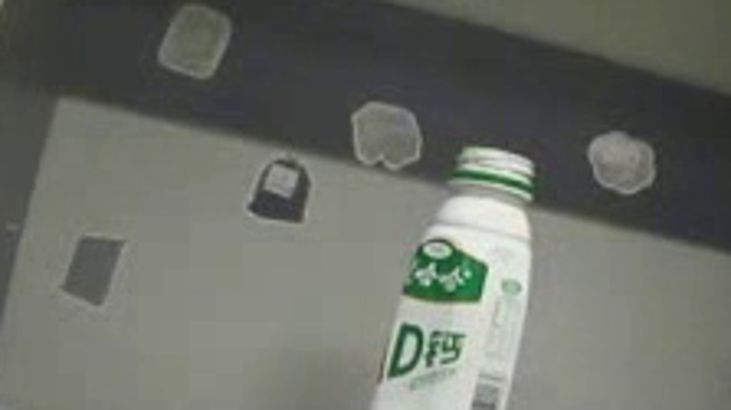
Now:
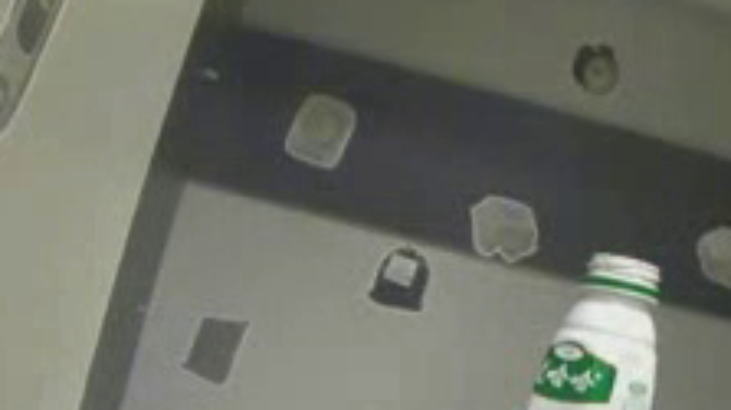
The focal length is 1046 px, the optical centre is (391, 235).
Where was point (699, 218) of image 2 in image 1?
[590, 123]
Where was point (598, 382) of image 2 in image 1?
[468, 280]
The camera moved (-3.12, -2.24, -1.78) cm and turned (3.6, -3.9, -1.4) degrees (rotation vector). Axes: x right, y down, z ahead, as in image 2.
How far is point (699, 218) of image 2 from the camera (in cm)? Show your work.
Match in image 1: (590, 123)
Lens distortion: too large to triangulate
Depth by eye ≈ 68.8 cm
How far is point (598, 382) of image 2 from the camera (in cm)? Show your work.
Match in image 1: (468, 280)
Lens distortion: too large to triangulate
Depth by eye ≈ 45.6 cm
